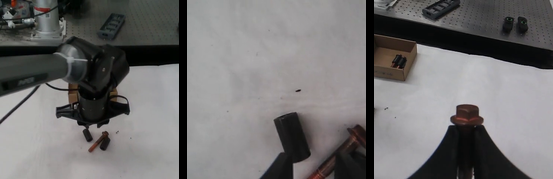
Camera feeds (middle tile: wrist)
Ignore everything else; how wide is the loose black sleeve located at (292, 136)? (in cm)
~1.7cm
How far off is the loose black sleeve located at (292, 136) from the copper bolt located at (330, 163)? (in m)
~0.035m
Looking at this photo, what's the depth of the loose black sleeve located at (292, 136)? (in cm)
~16.0cm
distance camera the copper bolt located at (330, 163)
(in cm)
~17.1cm
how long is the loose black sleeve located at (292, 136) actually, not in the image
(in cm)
~3.3cm
